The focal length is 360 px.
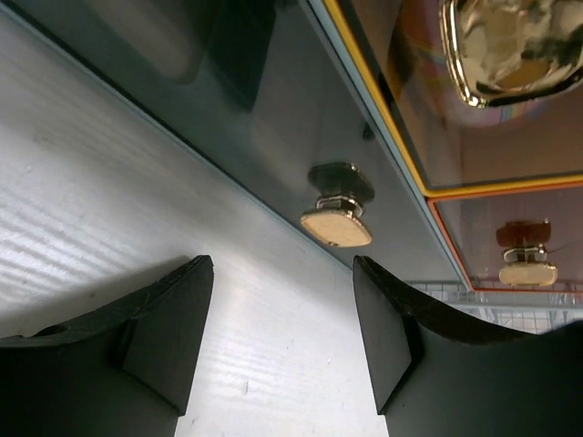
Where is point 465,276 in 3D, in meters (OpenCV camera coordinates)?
(0.121, 0.037, 0.250)

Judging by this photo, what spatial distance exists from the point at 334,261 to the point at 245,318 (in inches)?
4.09

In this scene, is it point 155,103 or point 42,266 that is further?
point 155,103

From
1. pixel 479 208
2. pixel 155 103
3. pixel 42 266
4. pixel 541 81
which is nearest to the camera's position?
pixel 541 81

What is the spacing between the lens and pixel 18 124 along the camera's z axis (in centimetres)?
9.8

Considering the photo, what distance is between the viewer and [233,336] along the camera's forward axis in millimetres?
164

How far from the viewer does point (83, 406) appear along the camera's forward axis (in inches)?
2.46

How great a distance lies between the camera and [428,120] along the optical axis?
0.366 ft

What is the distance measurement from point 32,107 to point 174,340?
0.257 feet

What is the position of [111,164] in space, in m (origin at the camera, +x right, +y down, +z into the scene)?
(-0.062, -0.020, 0.120)

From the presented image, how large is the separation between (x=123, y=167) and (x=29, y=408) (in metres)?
0.088

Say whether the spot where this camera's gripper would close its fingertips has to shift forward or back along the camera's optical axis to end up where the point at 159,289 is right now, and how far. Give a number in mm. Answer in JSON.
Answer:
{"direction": "back", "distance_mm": 46}

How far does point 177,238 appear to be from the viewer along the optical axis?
0.141 meters

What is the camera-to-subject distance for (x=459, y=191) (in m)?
0.147

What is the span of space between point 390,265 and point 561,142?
15.3 centimetres

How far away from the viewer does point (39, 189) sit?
101 millimetres

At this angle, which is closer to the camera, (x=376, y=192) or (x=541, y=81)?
(x=541, y=81)

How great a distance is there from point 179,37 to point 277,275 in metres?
0.131

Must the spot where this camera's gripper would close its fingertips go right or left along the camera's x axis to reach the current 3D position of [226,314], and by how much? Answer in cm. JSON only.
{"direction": "left", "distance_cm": 2.5}

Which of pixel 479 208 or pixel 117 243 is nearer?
pixel 117 243

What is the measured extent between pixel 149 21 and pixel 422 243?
0.172m

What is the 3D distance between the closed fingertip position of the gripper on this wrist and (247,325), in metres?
0.044

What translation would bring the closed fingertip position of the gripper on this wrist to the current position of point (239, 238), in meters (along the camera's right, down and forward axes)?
(-0.021, -0.009, 0.024)

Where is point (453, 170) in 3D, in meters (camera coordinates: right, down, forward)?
(0.060, -0.020, 0.134)

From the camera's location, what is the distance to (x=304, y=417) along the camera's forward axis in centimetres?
21.1

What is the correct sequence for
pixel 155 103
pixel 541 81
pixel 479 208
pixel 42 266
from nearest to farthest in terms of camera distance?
pixel 541 81 < pixel 42 266 < pixel 155 103 < pixel 479 208

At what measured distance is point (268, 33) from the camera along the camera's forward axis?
3.57 inches
